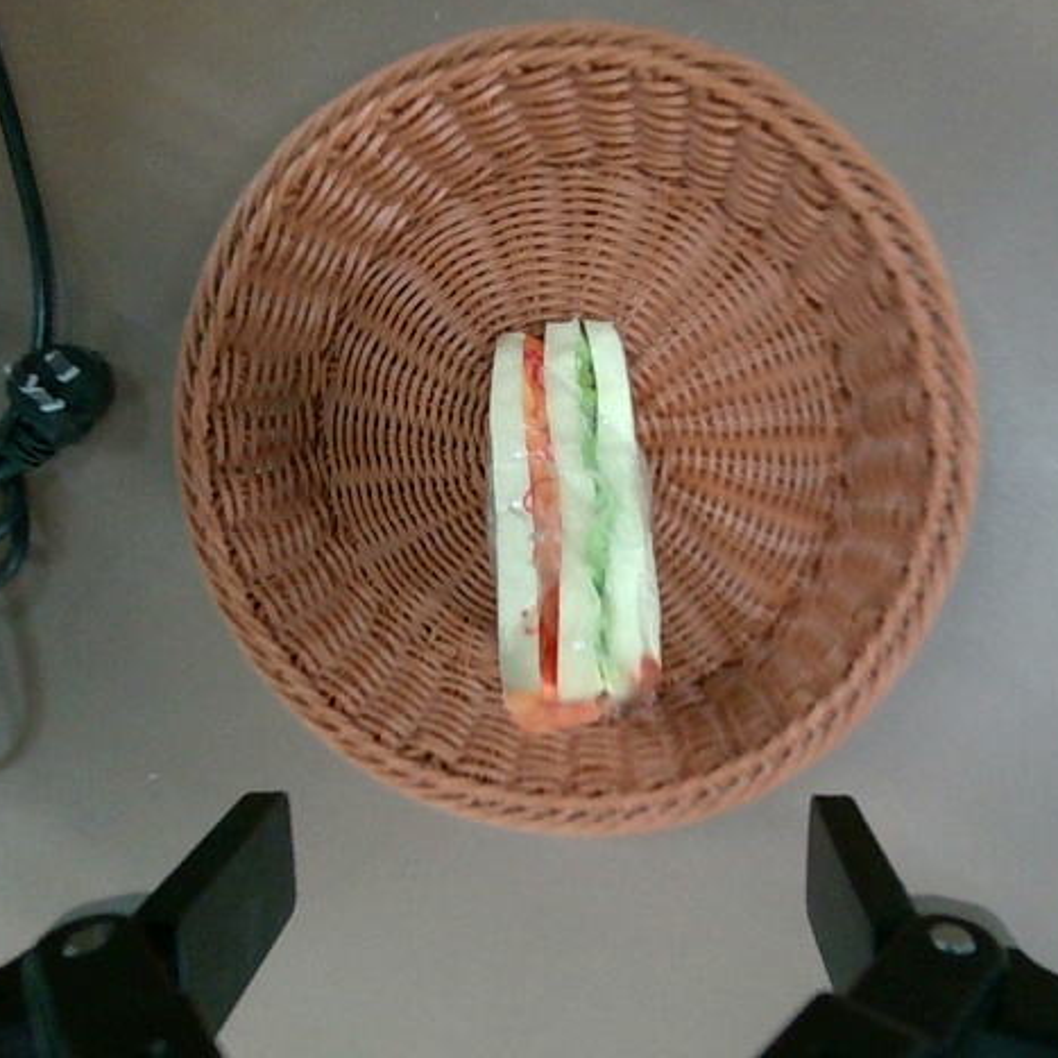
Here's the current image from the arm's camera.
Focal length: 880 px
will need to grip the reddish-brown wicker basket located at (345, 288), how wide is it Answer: About 292 mm across.
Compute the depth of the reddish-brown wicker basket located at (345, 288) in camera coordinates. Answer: I'd say 355 mm.
